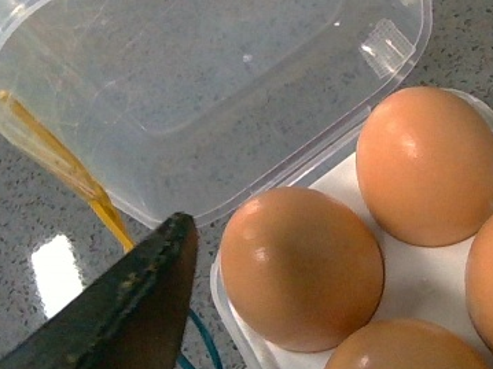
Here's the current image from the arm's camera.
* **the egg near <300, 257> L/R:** left
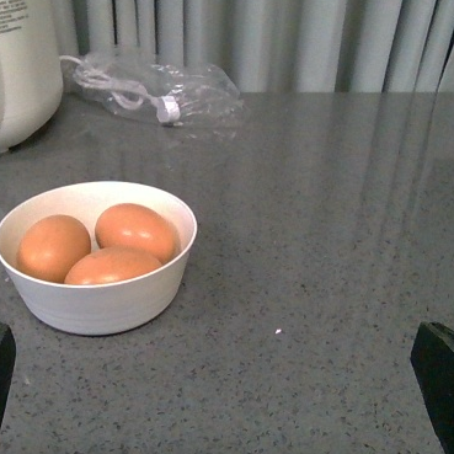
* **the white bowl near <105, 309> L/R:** left
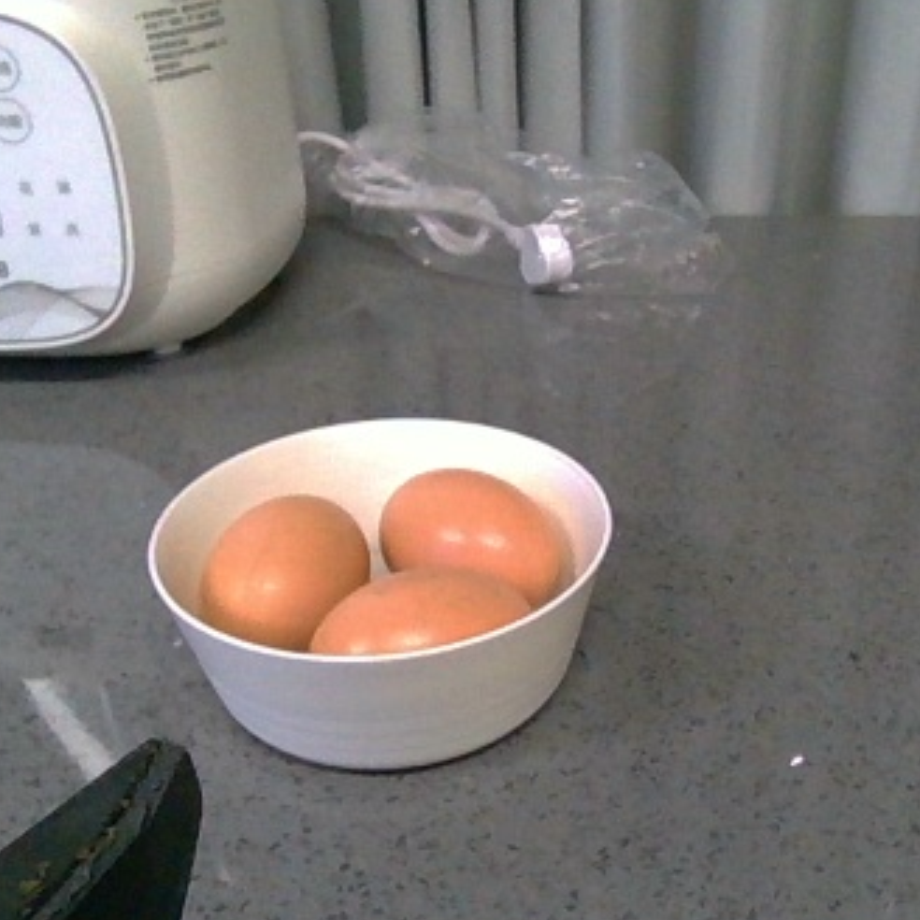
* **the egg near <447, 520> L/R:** left
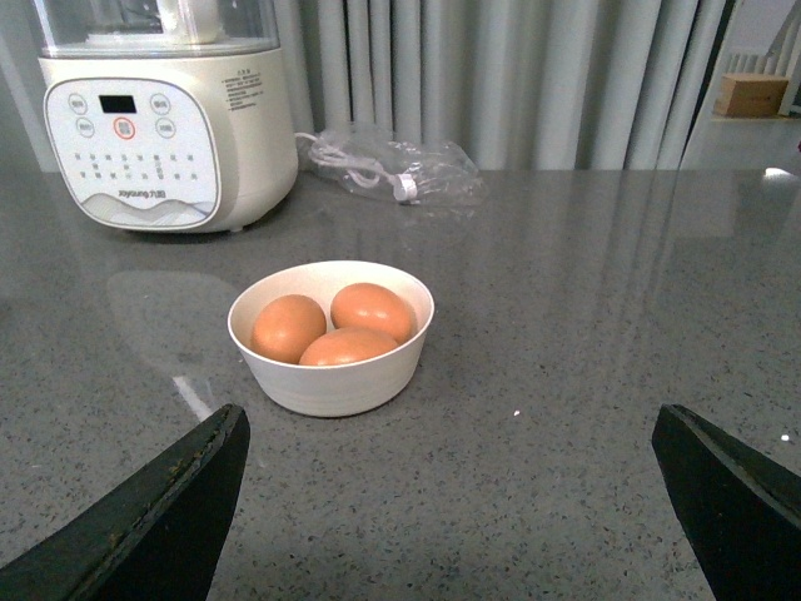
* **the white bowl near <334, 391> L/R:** left
